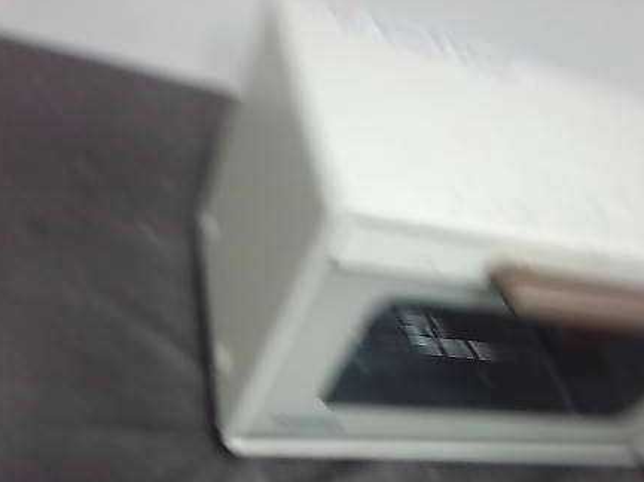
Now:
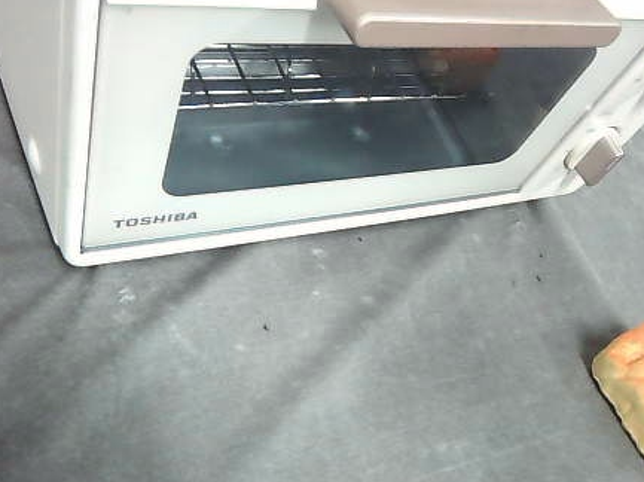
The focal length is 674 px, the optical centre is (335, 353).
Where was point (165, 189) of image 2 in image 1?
[320, 398]
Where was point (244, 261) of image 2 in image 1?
[367, 473]
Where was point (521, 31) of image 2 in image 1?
[641, 312]
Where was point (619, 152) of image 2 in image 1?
out of view
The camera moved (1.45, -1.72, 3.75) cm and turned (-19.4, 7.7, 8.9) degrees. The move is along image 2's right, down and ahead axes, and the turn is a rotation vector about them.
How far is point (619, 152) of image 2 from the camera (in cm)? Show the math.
Same point in image 1: out of view, so can't triangulate
Depth by eye ≈ 42.9 cm
